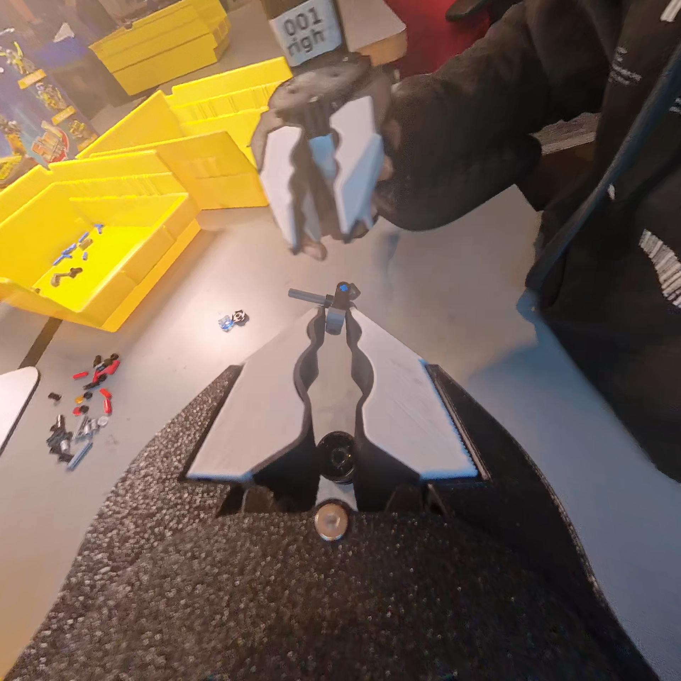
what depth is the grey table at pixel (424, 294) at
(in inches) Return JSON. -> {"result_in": 10.2}
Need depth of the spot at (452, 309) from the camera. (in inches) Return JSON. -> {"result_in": 9.5}
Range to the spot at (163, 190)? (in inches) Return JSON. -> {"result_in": 15.3}
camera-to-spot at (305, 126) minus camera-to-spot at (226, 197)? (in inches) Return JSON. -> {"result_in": -8.6}
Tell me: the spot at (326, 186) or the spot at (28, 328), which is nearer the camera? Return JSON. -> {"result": "spot at (326, 186)"}
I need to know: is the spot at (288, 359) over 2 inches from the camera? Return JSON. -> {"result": true}
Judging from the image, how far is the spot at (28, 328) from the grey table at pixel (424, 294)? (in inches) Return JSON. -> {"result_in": 20.9}
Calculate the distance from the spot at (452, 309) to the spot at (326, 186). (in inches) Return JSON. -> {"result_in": 5.6}
